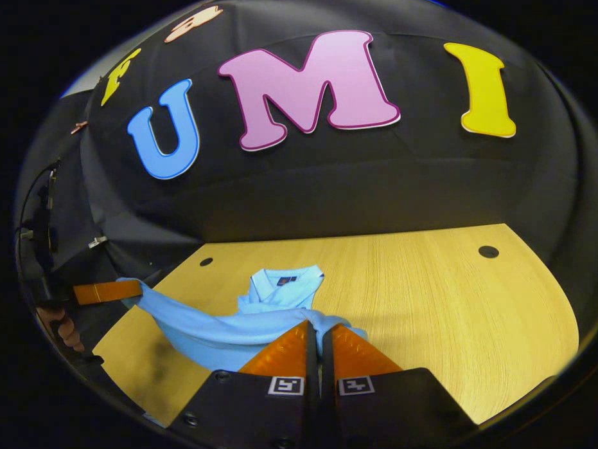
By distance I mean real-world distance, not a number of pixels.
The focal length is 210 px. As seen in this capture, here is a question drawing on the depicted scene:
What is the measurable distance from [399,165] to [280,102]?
30.6cm

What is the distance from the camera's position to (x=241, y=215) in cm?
59.8

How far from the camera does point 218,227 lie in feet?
2.154

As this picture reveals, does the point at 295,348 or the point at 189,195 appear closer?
the point at 295,348

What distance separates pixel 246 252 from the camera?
612 mm

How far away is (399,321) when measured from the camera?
244 mm

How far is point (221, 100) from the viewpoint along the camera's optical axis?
39.4cm

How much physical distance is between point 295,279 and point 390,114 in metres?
0.445

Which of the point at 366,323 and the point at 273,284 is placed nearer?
the point at 366,323

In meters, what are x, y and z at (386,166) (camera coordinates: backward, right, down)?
(-0.406, 0.191, -0.147)

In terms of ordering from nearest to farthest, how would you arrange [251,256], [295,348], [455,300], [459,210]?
[295,348], [455,300], [459,210], [251,256]

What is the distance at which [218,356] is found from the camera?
0.489ft

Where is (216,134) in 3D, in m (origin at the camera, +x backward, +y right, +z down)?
(-0.449, -0.213, -0.258)

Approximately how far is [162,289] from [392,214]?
709mm

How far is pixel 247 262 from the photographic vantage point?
21.75 inches

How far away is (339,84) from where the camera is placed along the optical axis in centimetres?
32.7

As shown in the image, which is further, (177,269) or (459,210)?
(177,269)

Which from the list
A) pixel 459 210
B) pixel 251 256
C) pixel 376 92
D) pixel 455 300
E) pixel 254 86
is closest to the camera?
pixel 455 300

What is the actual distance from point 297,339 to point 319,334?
0.057ft

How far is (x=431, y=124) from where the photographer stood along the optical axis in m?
0.319

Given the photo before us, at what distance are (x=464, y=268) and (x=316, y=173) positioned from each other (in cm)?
39.4

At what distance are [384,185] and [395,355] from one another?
38.8 cm

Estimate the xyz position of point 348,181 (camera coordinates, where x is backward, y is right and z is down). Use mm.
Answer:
(-452, 112, -114)
